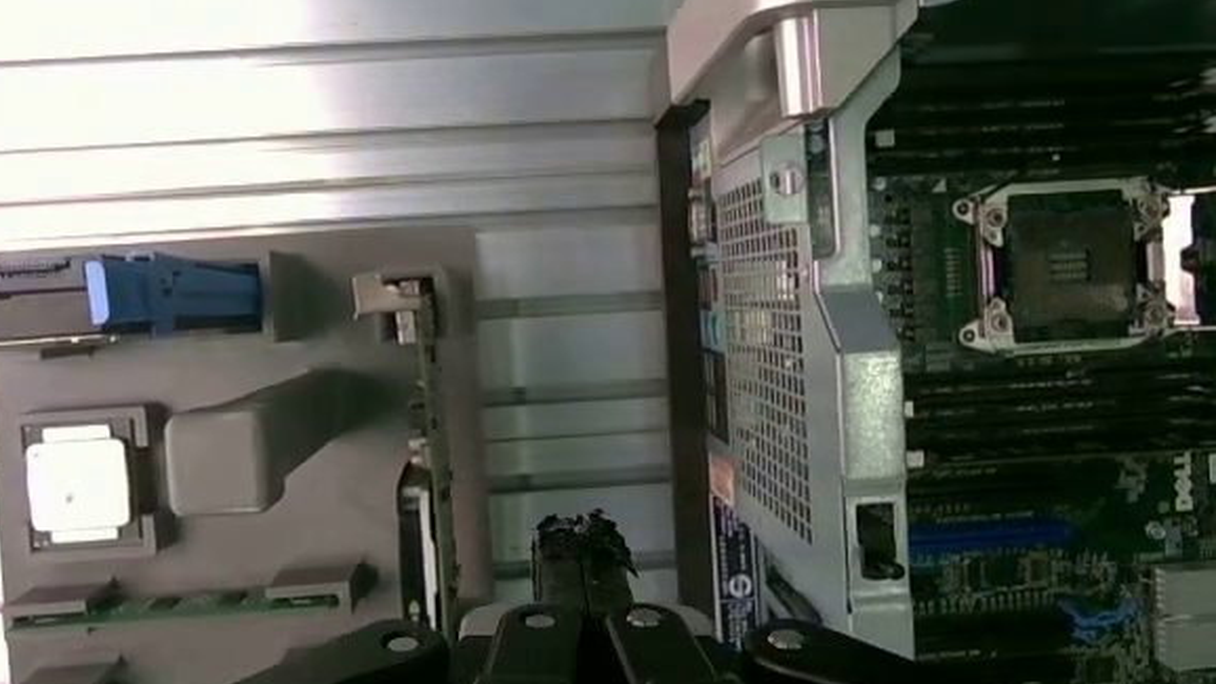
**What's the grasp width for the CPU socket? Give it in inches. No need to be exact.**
3 inches

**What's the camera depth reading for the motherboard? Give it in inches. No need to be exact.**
14 inches

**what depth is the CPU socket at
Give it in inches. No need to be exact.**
14 inches

